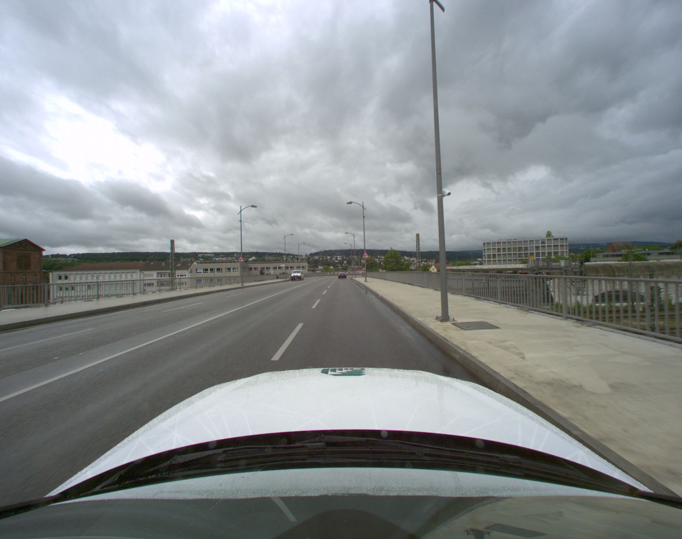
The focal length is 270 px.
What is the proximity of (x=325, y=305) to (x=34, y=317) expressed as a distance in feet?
32.7

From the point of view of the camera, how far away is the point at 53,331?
747cm

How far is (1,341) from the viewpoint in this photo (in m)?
6.44

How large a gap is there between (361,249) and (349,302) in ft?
57.7

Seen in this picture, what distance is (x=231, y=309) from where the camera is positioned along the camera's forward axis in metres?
10.1

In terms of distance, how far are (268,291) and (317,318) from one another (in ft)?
39.0

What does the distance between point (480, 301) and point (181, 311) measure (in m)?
11.0

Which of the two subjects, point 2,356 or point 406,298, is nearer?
point 2,356

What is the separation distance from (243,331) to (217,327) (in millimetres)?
1049

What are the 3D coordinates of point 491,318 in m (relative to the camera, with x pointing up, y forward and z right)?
(-1.17, 6.60, 3.66)

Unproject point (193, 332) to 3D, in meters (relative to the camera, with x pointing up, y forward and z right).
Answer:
(-1.53, 6.65, -3.62)

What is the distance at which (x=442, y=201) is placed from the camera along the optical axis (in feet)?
22.3

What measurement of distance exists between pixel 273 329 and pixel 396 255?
4829 cm

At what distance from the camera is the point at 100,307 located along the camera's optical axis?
11.4m

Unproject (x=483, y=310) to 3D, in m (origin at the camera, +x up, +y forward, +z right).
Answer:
(-1.14, 7.61, 4.01)

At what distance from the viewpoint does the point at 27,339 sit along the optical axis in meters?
6.61

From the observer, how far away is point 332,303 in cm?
1152

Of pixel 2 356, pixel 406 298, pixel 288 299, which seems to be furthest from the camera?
pixel 288 299

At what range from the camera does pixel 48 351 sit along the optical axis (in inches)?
208

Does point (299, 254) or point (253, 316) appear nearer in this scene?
point (253, 316)

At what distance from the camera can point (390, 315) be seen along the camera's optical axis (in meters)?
8.41

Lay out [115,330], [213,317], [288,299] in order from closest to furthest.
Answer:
1. [115,330]
2. [213,317]
3. [288,299]
